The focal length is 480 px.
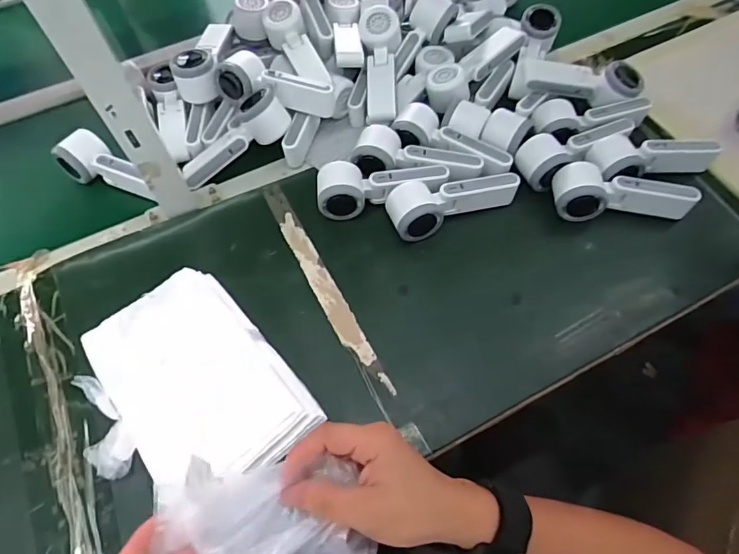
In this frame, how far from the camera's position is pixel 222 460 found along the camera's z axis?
44.2 cm

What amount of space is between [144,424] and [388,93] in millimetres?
506

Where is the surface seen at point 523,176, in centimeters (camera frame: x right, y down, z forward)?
(20.1, -13.1, 62.7)

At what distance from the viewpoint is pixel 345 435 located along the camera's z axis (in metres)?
0.330

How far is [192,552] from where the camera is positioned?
0.309 meters

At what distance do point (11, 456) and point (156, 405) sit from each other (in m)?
0.177

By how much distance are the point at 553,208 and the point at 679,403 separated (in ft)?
2.605

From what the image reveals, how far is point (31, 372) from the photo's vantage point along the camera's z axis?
1.757 ft

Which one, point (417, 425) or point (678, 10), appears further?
point (678, 10)

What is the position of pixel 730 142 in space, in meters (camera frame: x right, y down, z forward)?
(0.507, -0.189, 0.676)

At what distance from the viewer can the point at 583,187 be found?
0.572m

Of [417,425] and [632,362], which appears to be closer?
[417,425]

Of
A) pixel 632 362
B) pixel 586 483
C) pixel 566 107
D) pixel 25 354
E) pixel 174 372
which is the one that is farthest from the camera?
pixel 632 362

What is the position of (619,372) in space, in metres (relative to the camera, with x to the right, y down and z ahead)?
(0.630, 0.242, 1.214)

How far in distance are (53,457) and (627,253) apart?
0.681 metres

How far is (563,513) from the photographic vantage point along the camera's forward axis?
1.245ft

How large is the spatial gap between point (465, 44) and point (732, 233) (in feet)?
1.505

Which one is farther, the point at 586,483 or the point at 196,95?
the point at 586,483

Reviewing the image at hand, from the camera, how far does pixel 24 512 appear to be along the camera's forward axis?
465mm

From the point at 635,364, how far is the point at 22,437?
1.298 meters

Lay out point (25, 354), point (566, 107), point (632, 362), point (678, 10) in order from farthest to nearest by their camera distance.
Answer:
point (632, 362) > point (678, 10) > point (566, 107) > point (25, 354)

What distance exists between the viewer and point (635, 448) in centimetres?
110.5

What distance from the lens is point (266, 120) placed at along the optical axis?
65.0 cm
